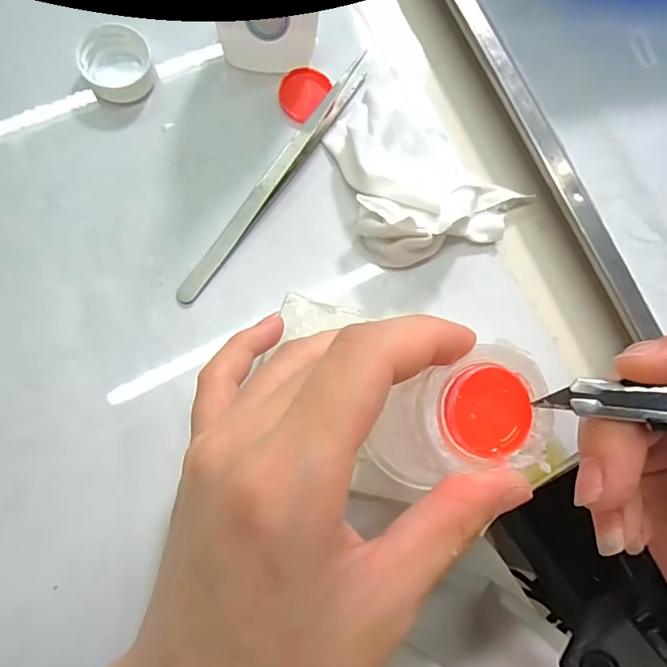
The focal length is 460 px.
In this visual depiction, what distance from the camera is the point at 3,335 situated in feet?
0.590

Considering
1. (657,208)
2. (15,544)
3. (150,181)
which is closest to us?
(15,544)

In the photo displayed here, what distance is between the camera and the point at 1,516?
0.171 meters

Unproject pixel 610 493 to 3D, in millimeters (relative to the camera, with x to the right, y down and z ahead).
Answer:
(74, 42, 122)

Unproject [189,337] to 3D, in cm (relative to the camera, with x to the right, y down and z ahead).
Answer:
(-6.0, 0.1, 19.1)

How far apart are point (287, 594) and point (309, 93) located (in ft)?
0.676

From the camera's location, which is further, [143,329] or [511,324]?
[511,324]

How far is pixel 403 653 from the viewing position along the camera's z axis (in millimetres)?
261

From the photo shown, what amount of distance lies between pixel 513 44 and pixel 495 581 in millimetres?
342

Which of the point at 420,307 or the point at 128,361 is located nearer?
the point at 128,361

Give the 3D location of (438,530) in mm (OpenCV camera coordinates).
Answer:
(27, 50, 116)

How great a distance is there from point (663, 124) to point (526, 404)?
0.195m

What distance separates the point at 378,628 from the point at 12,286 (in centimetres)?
18.3

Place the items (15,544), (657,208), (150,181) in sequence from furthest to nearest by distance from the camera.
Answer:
1. (657,208)
2. (150,181)
3. (15,544)

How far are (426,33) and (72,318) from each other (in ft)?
0.693

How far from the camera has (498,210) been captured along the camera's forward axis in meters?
0.218

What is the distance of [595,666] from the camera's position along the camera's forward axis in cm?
15.3

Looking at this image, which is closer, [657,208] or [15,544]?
[15,544]

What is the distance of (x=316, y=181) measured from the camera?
0.210m

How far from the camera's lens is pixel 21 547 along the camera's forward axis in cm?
17.0

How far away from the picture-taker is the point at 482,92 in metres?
0.226

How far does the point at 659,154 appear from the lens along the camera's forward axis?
228 mm

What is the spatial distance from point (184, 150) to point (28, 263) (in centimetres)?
8.0
